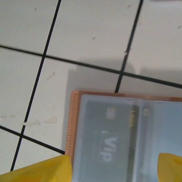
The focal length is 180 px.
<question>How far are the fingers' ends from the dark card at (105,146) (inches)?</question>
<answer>3</answer>
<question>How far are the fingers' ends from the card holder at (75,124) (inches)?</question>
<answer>4</answer>
